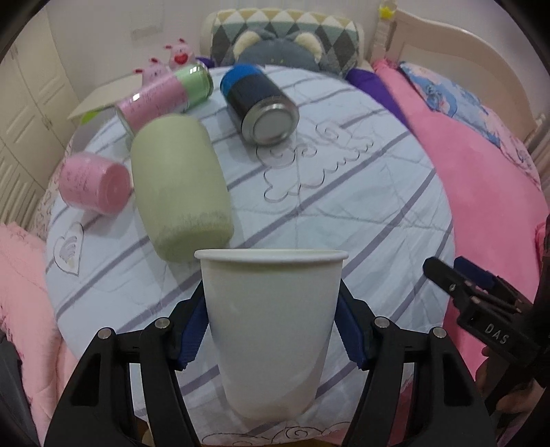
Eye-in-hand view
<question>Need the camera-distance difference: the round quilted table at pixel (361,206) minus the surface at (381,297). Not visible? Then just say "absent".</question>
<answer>3.9 cm</answer>
